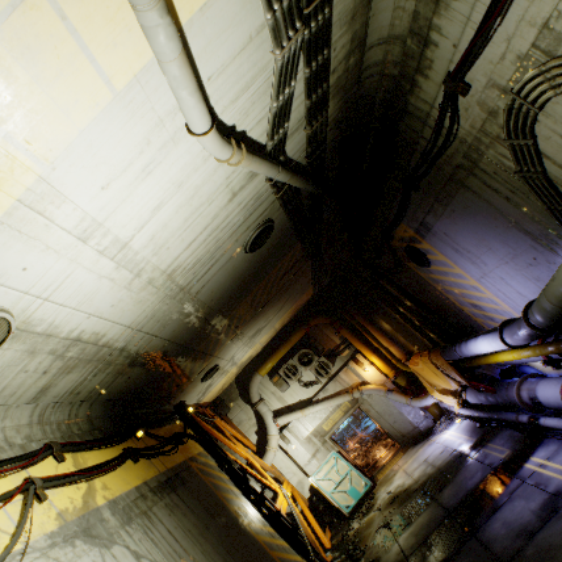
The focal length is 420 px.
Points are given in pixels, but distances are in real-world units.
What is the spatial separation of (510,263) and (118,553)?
347 inches

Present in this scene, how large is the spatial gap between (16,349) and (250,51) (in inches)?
171

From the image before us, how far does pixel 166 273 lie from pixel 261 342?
1105 centimetres

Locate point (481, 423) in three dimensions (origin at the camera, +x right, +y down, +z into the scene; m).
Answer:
(5.96, 4.35, 12.86)

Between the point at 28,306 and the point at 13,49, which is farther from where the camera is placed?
the point at 28,306

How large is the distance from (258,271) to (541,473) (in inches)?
284

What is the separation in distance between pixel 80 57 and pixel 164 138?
1.35 m

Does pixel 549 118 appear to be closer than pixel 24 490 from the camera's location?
No

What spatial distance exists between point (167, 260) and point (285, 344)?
12.2 m

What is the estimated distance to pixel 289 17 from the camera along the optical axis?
15.2ft

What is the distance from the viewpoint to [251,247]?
28.1 ft

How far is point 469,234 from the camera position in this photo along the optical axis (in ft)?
30.7

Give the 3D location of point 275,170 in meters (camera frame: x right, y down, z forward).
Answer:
(-0.12, -1.62, 6.48)

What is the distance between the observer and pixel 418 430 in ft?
55.9

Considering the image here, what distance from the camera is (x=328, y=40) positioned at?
558 centimetres

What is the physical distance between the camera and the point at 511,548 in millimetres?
7260

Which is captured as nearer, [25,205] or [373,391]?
[25,205]

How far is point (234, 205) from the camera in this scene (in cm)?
685

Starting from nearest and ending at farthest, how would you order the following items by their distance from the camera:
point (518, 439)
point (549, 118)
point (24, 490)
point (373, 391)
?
point (24, 490)
point (549, 118)
point (518, 439)
point (373, 391)

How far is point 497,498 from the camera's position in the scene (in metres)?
8.93

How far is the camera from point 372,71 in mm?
7371

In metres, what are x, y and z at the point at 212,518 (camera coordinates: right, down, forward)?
(-1.51, 5.15, 8.54)

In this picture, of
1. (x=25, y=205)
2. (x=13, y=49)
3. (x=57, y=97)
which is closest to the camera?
(x=13, y=49)
